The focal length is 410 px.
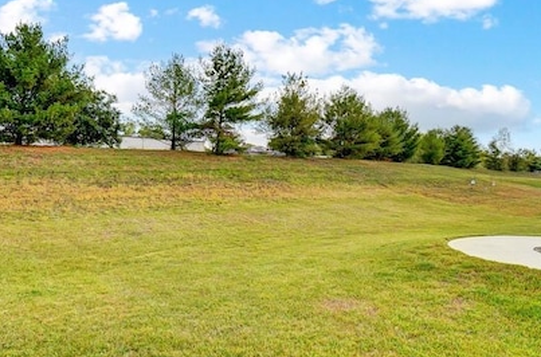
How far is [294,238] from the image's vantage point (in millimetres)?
11811

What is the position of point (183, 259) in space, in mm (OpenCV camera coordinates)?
(-1862, 1711, 8591)

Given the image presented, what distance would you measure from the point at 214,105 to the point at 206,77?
245cm

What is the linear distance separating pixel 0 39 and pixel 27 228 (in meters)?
15.8

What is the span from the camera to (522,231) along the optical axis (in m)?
11.8

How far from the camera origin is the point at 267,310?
5.09 m

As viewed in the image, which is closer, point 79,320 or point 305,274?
point 79,320

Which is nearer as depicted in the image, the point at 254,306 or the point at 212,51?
the point at 254,306

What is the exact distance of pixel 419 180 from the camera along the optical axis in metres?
30.4

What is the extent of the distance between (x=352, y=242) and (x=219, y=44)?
22030 millimetres

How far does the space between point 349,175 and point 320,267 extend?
21.9 m

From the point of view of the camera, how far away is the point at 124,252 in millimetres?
9221

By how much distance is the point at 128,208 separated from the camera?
14.4 m

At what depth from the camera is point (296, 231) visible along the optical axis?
1327 centimetres

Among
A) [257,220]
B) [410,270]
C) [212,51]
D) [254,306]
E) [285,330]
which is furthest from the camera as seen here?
[212,51]

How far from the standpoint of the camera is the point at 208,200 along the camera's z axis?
17162 millimetres

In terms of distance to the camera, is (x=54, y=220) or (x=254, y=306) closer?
(x=254, y=306)

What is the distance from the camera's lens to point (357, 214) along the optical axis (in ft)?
57.2

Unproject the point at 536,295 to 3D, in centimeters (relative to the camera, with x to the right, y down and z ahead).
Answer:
(322, 143, 523)

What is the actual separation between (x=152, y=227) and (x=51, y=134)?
14242 millimetres

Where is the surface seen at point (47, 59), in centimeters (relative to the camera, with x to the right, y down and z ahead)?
(-1210, -643, 2138)

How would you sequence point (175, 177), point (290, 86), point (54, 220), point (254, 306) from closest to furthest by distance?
point (254, 306), point (54, 220), point (175, 177), point (290, 86)

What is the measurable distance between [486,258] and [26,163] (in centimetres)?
1870
